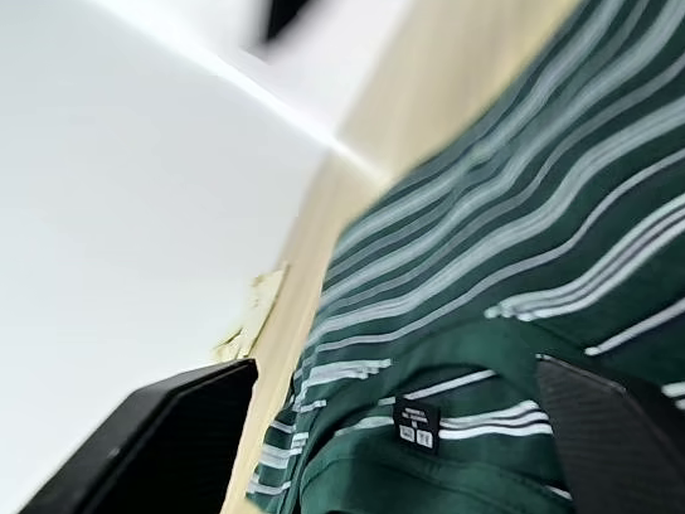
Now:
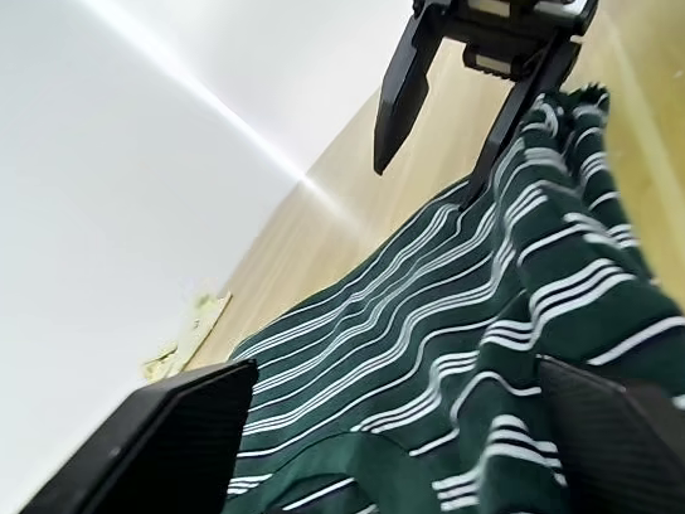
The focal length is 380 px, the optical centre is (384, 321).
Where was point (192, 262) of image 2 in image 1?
[250, 220]
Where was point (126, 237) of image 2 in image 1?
[183, 200]
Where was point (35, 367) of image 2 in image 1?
[119, 337]
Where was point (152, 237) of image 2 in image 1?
[208, 197]
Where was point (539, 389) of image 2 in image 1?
on the gripper
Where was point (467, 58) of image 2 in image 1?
out of view
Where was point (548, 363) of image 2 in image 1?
on the gripper
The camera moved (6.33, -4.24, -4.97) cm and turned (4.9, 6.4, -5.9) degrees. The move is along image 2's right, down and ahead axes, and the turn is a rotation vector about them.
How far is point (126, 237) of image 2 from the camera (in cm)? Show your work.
Match in image 1: (183, 200)
Lens distortion: small
Corrected for the turn = (183, 200) rotated by (-4.9, -6.4, 5.9) degrees = (144, 205)
Shift in y = 205 − 237 = -32 px
Pixels from centre = 205 − 321 = -116 px
Depth = (focal length × move down − pixels from centre × move ahead) ÷ shift = (380 × (-4.24) − (-116) × (-4.97)) ÷ (-32) = (-1611.2 − 576.52) ÷ (-32) = -2187.72 ÷ (-32) = 68.4 cm
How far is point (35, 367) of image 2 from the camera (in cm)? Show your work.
Match in image 1: (119, 337)
Lens distortion: small
Corrected for the turn = (119, 337) rotated by (-4.9, -6.4, 5.9) degrees = (47, 340)
Shift in y = 340 − 367 = -27 px
Pixels from centre = 340 − 321 = 19 px
Depth = (focal length × move down − pixels from centre × move ahead) ÷ shift = (380 × (-4.24) − 19 × (-4.97)) ÷ (-27) = (-1611.2 − (-94.43)) ÷ (-27) = -1516.77 ÷ (-27) = 56.2 cm
